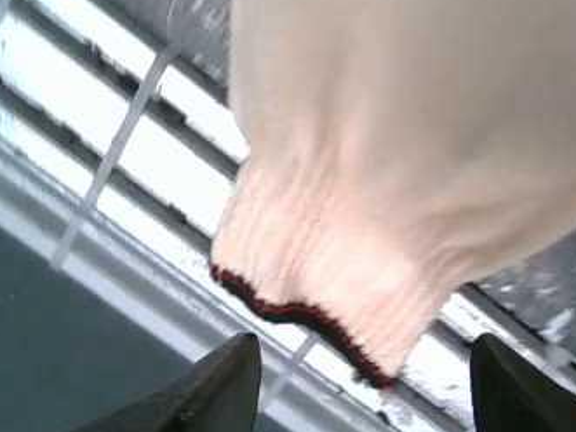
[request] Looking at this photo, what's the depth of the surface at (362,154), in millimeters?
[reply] 189 millimeters.
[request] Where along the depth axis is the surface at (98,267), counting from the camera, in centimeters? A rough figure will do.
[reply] 25 centimeters.
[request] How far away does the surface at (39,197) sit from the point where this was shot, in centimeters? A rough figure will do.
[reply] 25 centimeters.
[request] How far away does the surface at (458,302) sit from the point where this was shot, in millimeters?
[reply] 223 millimeters.
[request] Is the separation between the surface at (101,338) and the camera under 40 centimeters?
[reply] Yes.
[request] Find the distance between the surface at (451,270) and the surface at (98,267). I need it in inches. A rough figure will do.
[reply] 5 inches.
